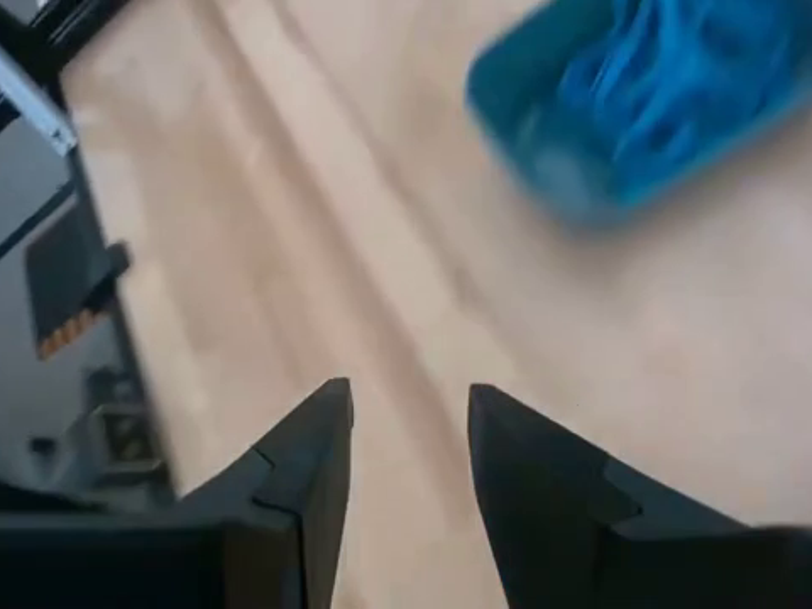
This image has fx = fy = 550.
wrist-cam vertical offset from the tool axis to the blue basket located at column 667, row 102	up 5.6 centimetres
the blue basket located at column 667, row 102 horizontal offset from tool tip	right 12.5 centimetres
